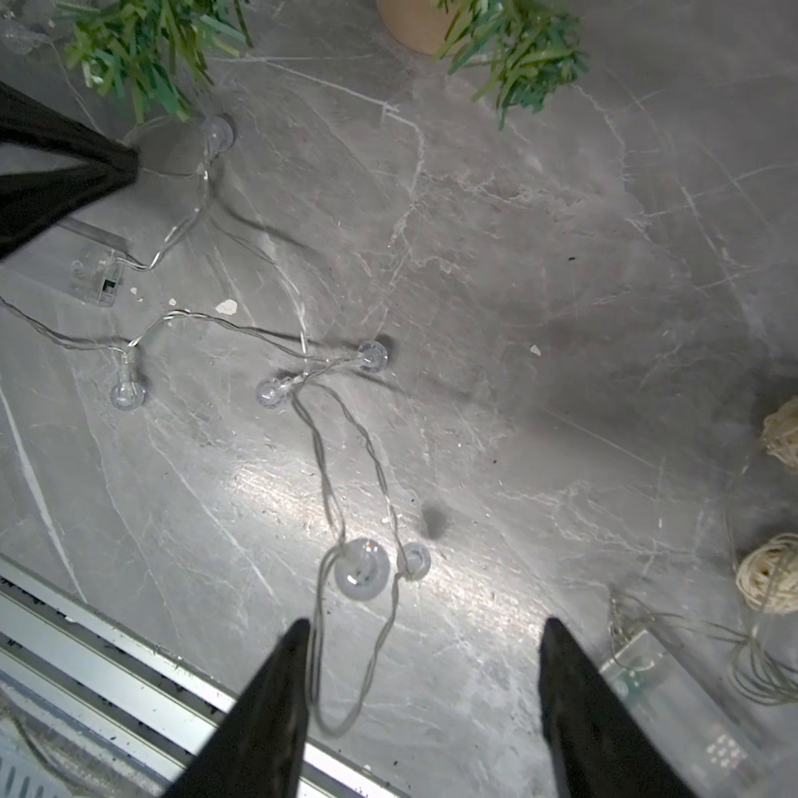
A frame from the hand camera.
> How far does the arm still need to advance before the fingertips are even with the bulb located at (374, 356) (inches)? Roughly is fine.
It's 6 in.
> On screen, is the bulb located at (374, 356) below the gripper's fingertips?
No.
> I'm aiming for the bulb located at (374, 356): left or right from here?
My answer: left.
